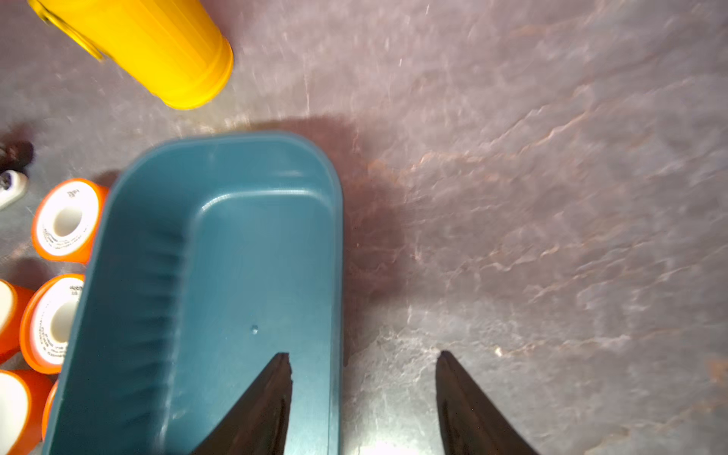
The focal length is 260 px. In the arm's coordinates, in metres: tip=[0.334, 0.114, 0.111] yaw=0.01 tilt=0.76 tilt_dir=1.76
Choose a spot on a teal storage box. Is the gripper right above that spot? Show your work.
Teal storage box: pixel (236, 256)
Going straight down, the gripper lands at: (382, 336)
Error right in the picture ≈ -0.121 m
Error up in the picture ≈ 0.055 m
Picture right, in the arm's axes = (cos(yaw), sin(yaw)) = (cos(0.01), sin(0.01)) = (1.000, 0.010)
Picture up, in the arm's axes = (-sin(yaw), cos(yaw)) = (-0.010, 1.000)
Move = error right × picture right + error up × picture up = -0.121 × (1.000, 0.010) + 0.055 × (-0.010, 1.000) = (-0.122, 0.054) m
New position = tip + move = (0.334, 0.114) + (-0.122, 0.054) = (0.212, 0.168) m
Length of the move = √((-0.122)² + 0.054²) = 0.133 m
Lined up (within 0.02 m)? 0.133 ≥ 0.02, so no
